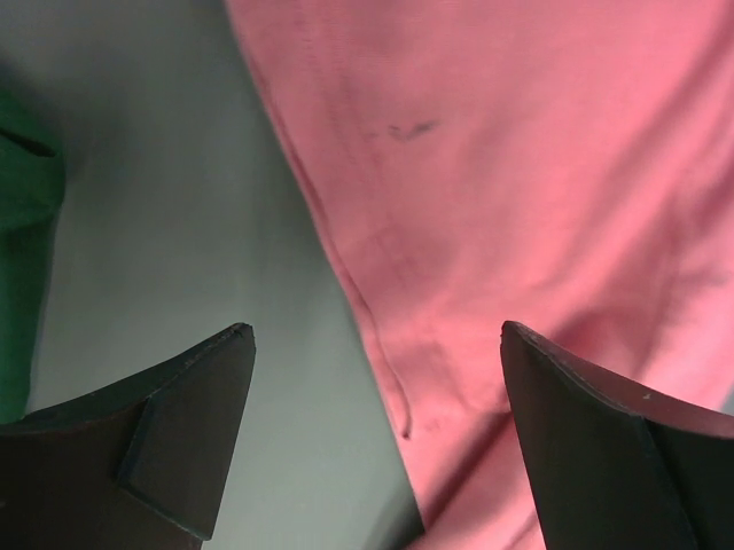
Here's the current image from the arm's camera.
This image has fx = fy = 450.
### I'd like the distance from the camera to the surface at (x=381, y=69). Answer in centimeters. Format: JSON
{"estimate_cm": 14.2}

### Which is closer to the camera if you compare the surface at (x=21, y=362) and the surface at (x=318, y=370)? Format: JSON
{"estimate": "surface at (x=21, y=362)"}

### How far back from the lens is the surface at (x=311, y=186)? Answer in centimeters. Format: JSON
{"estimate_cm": 15.1}

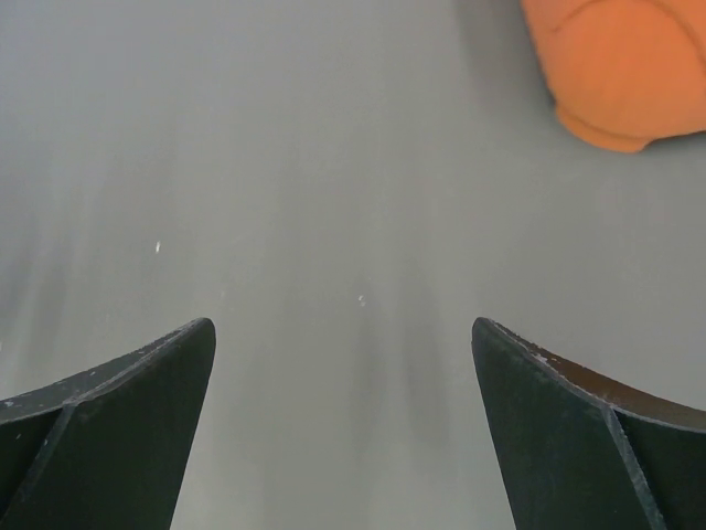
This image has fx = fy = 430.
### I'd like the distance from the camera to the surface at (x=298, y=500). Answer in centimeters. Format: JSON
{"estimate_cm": 27.4}

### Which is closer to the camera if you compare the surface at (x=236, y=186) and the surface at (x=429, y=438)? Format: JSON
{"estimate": "surface at (x=429, y=438)"}

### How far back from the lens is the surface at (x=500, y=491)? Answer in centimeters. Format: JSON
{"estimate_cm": 25.5}

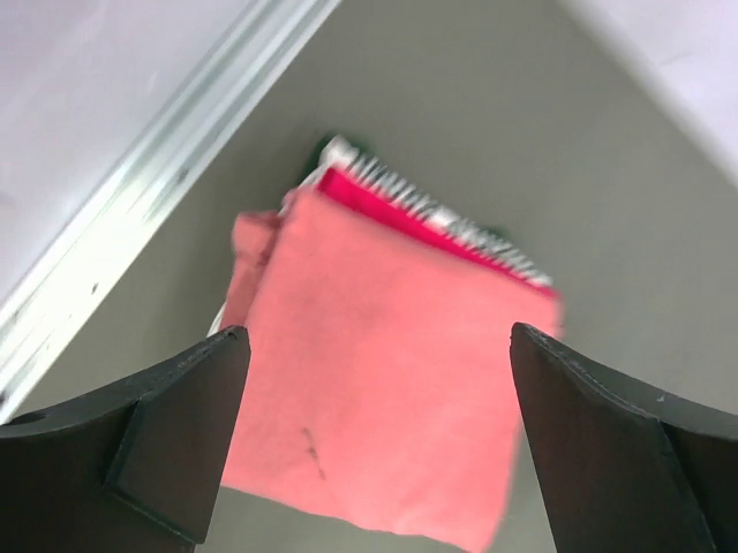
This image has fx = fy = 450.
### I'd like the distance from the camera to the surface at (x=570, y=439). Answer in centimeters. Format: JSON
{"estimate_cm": 10.1}

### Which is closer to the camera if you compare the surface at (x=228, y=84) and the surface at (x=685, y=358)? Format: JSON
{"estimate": "surface at (x=228, y=84)"}

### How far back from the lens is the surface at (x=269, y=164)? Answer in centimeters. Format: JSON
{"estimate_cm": 39.3}

